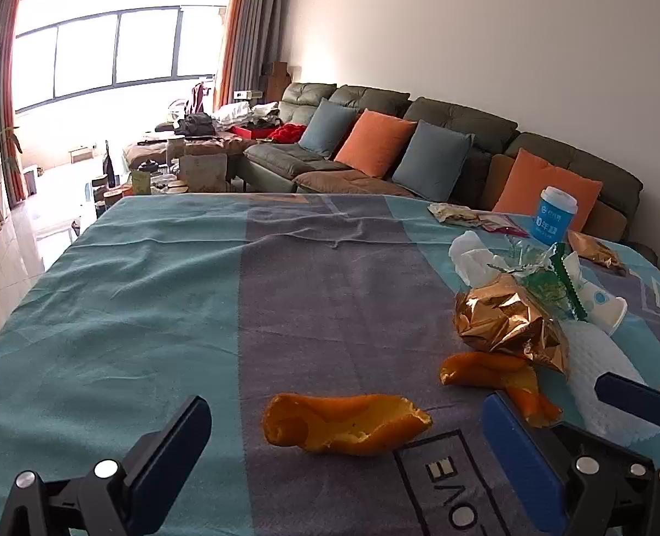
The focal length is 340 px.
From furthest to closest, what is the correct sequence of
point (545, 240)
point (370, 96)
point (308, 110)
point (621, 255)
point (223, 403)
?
point (308, 110) > point (370, 96) > point (621, 255) > point (545, 240) > point (223, 403)

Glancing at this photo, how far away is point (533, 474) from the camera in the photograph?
0.06 metres

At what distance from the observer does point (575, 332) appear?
200 mm

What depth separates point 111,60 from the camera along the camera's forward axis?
3198 millimetres

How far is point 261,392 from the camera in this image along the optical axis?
0.16m

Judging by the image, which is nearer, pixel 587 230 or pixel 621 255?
pixel 621 255

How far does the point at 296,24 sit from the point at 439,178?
2.78 meters

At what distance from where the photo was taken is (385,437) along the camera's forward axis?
12.1 cm

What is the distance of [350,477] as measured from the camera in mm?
122

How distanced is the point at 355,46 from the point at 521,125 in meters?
1.61

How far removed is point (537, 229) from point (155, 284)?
0.47m

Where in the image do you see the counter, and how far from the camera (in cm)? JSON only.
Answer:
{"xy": [123, 330], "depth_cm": 17.8}

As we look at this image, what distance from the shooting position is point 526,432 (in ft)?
0.24

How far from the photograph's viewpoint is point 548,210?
388 millimetres

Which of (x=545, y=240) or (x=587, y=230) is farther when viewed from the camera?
(x=587, y=230)

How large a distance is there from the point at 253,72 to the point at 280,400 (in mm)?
3858

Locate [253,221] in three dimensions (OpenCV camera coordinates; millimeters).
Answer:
(-76, -47, 325)

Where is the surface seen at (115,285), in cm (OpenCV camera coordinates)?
(-16.0, 0.9, 21.3)
